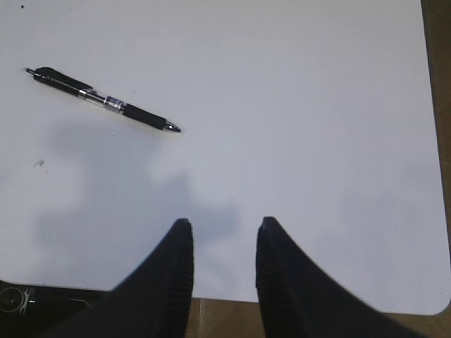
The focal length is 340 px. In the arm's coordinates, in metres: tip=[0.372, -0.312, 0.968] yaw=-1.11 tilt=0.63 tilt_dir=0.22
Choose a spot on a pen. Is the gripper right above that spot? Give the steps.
Pen: pixel (46, 75)
Spot straight below the gripper: (183, 224)
Error right in the image ≈ -0.122 m
Error up in the image ≈ 0.132 m
Image right, in the arm's axes = (cos(yaw), sin(yaw)) = (cos(-1.11), sin(-1.11)) = (0.445, -0.896)
Image up, in the arm's axes = (-sin(yaw), cos(yaw)) = (0.896, 0.445)
Move = error right × image right + error up × image up = -0.122 × (0.445, -0.896) + 0.132 × (0.896, 0.445) = (0.064, 0.168) m
Target = tip + move = (0.372, -0.312) + (0.064, 0.168) = (0.436, -0.144) m
Length of the move = √(0.064² + 0.168²) = 0.180 m
Lined up (within 0.02 m)? 0.180 ≥ 0.02, so no
